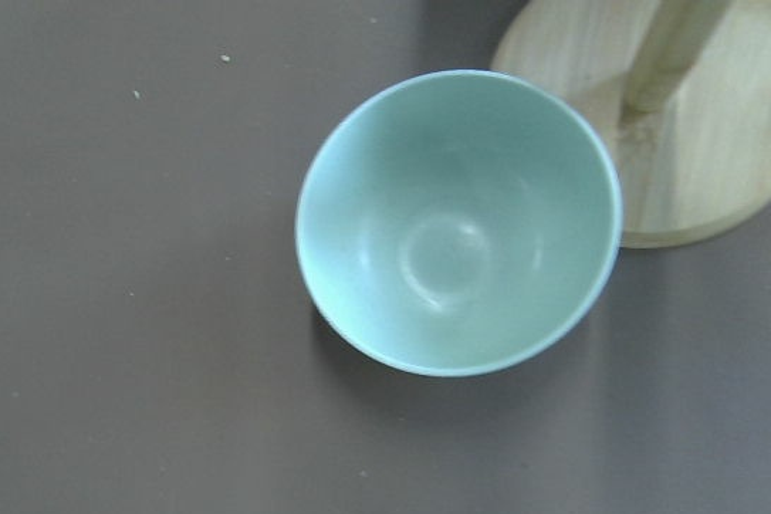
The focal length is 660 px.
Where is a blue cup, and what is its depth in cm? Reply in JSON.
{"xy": [460, 220], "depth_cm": 32.4}
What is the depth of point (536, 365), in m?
0.317
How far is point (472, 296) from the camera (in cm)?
32.0
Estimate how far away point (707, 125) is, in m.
0.303
